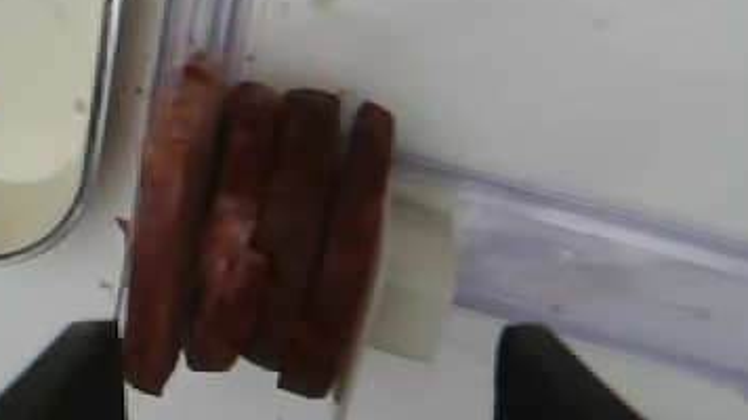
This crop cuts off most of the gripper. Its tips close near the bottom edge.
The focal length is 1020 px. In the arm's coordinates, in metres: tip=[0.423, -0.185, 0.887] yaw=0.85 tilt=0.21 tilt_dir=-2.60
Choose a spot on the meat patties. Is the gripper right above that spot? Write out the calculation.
Meat patties: at (259, 259)
Spot straight below the gripper: (393, 171)
Error right in the image ~ -0.022 m
Error up in the image ~ -0.014 m
Image right, in the arm's axes = (cos(yaw), sin(yaw)) = (cos(0.85), sin(0.85)) = (0.660, 0.751)
Image up, in the arm's axes = (-sin(yaw), cos(yaw)) = (-0.751, 0.660)
Move = error right * image right + error up * image up = -0.022 * (0.660, 0.751) + (-0.014) * (-0.751, 0.660) = (-0.004, -0.026) m
Goal = tip + move = (0.423, -0.185) + (-0.004, -0.026) = (0.419, -0.211) m
Distance to move = sqrt((-0.004)**2 + (-0.026)**2) = 0.026 m
Lined up (within 0.02 m)? 0.026 >= 0.02, so no
